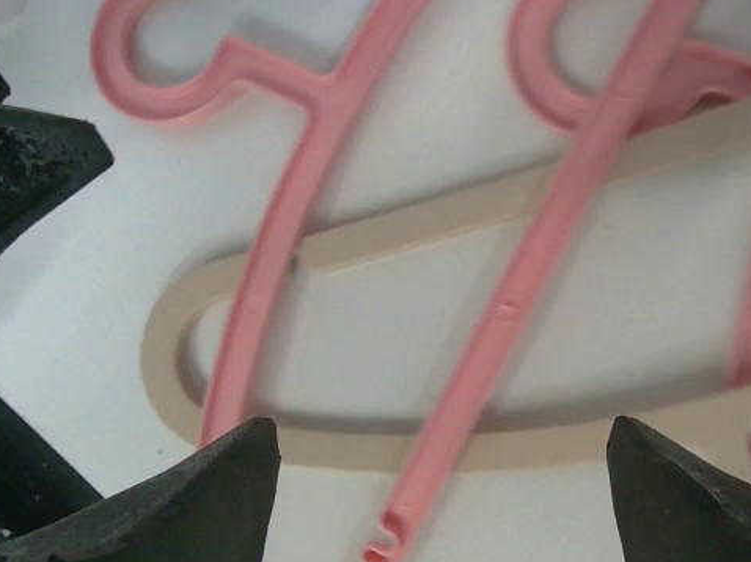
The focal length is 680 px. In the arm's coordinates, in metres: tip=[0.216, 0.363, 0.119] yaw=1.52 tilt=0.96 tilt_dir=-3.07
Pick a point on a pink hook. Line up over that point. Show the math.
Pink hook: at (710, 76)
Going straight down, the gripper lands at: (495, 412)
Gap right in the picture ≈ 0.081 m
Gap up in the picture ≈ 0.125 m
Picture right, in the arm's axes = (cos(yaw), sin(yaw)) = (cos(1.52), sin(1.52)) = (0.051, 0.999)
Picture up, in the arm's axes = (-sin(yaw), cos(yaw)) = (-0.999, 0.051)
Move = gap right × picture right + gap up × picture up = 0.081 × (0.051, 0.999) + 0.125 × (-0.999, 0.051) = (-0.121, 0.087) m
New position = tip + move = (0.216, 0.363) + (-0.121, 0.087) = (0.095, 0.450) m
Length of the move = √((-0.121)² + 0.087²) = 0.149 m
Already lined up (within 0.02 m)? 0.149 ≥ 0.02, so no
